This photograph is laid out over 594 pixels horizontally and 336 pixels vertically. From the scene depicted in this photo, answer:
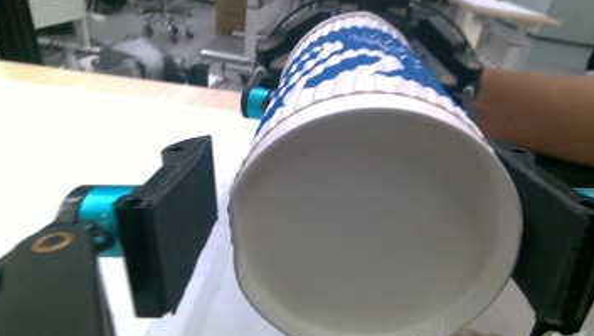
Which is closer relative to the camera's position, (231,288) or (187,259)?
(187,259)

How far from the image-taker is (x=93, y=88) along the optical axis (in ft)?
1.675

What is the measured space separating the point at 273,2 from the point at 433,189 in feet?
10.320

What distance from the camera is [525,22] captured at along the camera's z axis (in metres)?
2.553

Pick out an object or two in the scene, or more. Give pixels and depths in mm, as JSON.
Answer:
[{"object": "cup", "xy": [372, 232], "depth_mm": 73}]

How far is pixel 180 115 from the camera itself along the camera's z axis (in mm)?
449

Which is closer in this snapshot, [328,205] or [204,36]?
[328,205]

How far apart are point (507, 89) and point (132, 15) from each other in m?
4.009

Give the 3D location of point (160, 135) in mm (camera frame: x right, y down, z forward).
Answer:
(-149, -36, 404)

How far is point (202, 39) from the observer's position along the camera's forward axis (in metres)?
3.123

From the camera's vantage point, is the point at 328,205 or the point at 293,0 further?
the point at 293,0

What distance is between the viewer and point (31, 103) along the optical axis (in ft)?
1.417

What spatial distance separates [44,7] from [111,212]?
250.5 centimetres

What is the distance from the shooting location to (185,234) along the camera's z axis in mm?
85

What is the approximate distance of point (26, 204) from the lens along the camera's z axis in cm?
28.9

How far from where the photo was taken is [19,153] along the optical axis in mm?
344

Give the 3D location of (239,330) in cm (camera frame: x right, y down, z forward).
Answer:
(-3.4, 9.6, 22.1)

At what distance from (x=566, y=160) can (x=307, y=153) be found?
14.14 inches
